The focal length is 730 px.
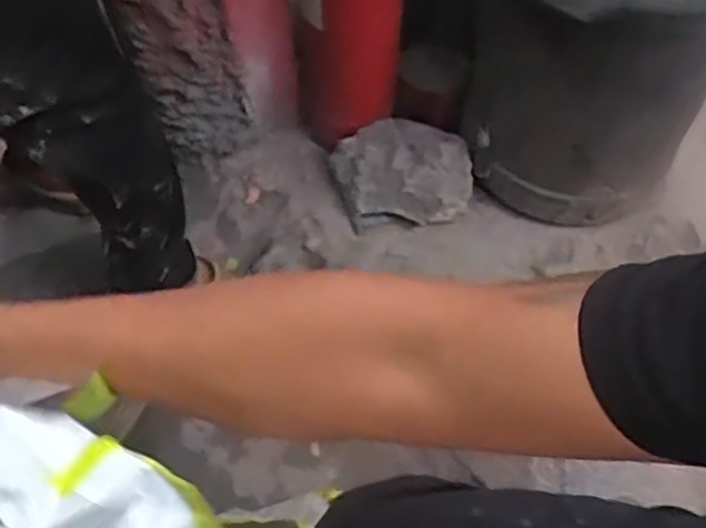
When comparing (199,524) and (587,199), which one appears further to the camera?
(587,199)

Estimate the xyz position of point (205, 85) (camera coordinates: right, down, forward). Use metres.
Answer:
(-0.194, -0.235, 0.957)

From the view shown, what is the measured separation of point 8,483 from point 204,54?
66.2 centimetres

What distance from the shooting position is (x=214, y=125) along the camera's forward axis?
3.343 ft

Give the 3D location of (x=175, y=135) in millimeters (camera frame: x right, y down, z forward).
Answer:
(-252, -182, 1034)

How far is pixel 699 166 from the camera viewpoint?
1.083 m

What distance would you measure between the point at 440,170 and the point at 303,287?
0.598m

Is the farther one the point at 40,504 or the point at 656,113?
the point at 656,113

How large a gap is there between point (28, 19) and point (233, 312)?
0.347 m

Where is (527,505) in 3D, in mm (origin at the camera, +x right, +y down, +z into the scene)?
(117, 161, 484)

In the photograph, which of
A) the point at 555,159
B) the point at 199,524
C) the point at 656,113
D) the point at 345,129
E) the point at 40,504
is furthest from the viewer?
the point at 345,129

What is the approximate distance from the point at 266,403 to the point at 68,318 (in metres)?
0.111

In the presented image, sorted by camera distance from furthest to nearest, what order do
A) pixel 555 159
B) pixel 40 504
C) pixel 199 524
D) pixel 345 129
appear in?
pixel 345 129, pixel 555 159, pixel 40 504, pixel 199 524

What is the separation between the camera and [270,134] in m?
1.037

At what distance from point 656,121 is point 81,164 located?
2.030 ft

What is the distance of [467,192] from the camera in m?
0.935

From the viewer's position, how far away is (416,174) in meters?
0.939

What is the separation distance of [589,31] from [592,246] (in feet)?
1.107

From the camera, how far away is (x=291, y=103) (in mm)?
1018

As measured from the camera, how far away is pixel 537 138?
0.864m

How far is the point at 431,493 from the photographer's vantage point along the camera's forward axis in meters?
0.510

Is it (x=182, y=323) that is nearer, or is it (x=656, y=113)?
(x=182, y=323)

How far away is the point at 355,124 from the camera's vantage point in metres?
1.020
